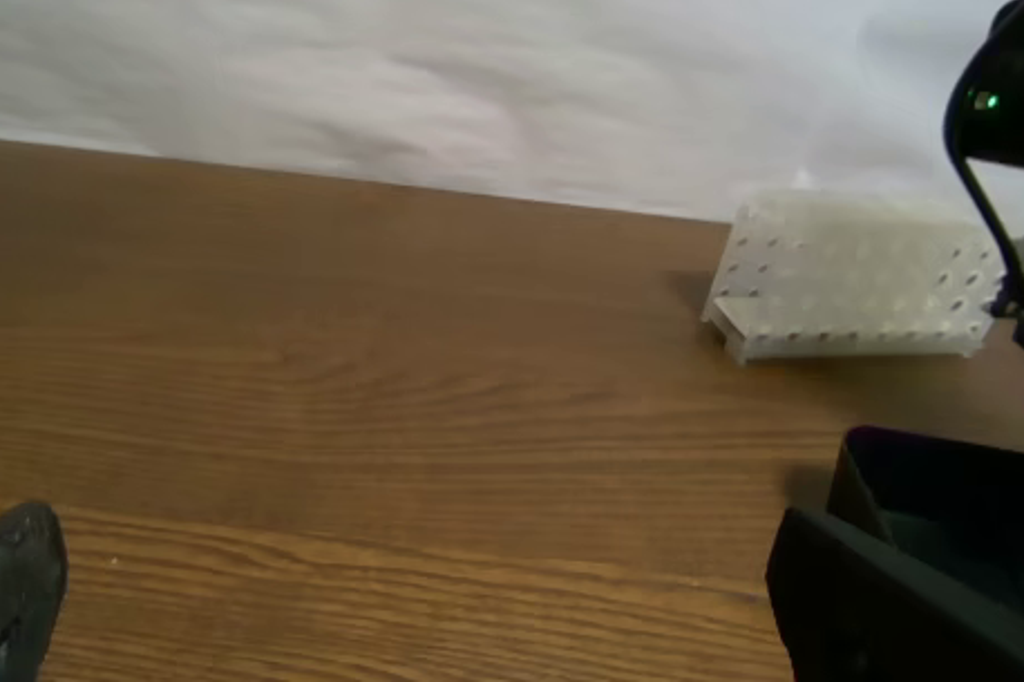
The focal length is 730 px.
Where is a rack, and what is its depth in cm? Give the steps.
Pixel: (852, 280)
Endpoints: (850, 195), (850, 354)
Span in the image = 354 - 195 = 159 px
True span ≈ 10.2 cm
Depth = focal length × true span / span in the image = 730 × 10.2 / 159 = 46.8 cm
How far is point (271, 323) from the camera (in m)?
0.443
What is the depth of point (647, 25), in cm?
56.3
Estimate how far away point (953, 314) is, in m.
0.454
